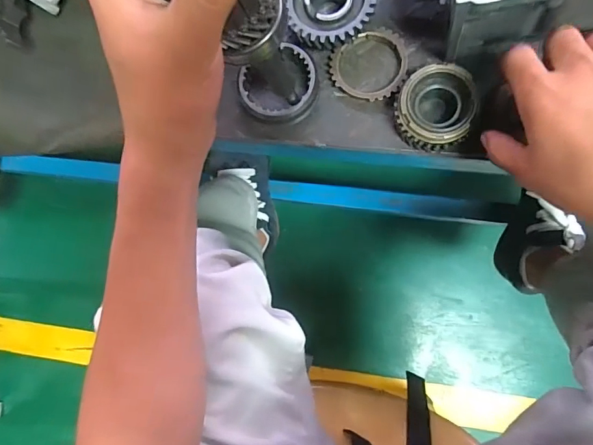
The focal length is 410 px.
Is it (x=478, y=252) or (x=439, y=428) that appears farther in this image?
(x=478, y=252)

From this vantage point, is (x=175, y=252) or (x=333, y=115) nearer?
(x=175, y=252)

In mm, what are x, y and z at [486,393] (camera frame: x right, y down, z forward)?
(448, 404, 981)

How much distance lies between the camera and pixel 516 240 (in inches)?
28.11

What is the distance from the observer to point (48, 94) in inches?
16.22

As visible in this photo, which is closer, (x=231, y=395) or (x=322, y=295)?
(x=231, y=395)

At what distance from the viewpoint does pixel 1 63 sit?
0.399 m

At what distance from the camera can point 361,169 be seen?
0.875 meters

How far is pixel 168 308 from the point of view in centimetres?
25.1

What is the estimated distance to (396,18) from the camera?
370 mm

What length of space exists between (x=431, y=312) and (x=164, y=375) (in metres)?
0.878

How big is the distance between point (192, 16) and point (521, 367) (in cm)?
109.8

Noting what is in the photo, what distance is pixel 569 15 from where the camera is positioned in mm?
284

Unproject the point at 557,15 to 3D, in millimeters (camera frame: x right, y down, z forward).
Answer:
(179, -142, 285)

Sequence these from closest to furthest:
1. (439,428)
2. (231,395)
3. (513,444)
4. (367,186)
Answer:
(231,395) < (513,444) < (439,428) < (367,186)

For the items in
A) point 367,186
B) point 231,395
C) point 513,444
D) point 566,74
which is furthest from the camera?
point 367,186

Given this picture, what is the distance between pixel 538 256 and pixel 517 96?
0.504 meters

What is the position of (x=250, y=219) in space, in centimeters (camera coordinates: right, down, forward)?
(-7.3, -0.5, 65.8)

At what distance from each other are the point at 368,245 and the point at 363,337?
236mm

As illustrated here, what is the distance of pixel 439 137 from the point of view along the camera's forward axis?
0.324m

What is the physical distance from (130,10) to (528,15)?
0.267 m

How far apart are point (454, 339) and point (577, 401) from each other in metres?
0.709

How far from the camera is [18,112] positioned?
406 millimetres
